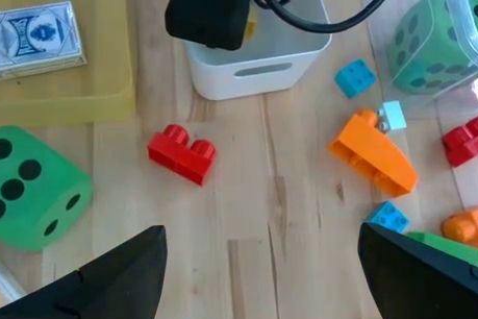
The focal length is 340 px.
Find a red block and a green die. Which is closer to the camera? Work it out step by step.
Red block: at (189, 161), depth: about 32.5 cm
Green die: at (17, 191), depth: about 25.6 cm
Depths: 25.6 < 32.5
Closer to the camera: green die
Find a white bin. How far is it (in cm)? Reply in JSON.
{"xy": [262, 68], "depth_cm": 31.9}
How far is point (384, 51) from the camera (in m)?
0.42
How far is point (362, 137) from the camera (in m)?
0.35
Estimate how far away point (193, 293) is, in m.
0.33
